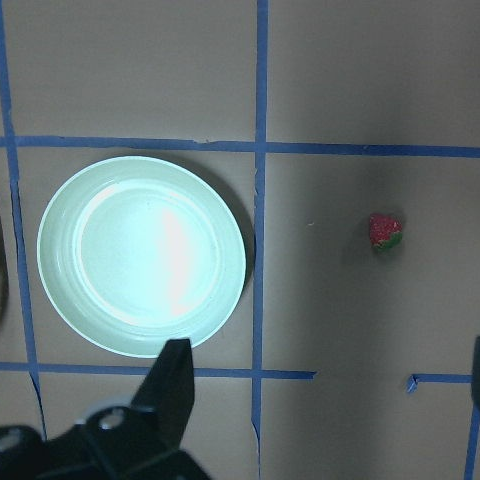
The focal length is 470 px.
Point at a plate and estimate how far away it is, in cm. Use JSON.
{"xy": [142, 254], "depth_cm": 46.3}
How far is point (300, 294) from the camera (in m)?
0.474
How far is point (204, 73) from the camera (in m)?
0.428
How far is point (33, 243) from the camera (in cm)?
46.4
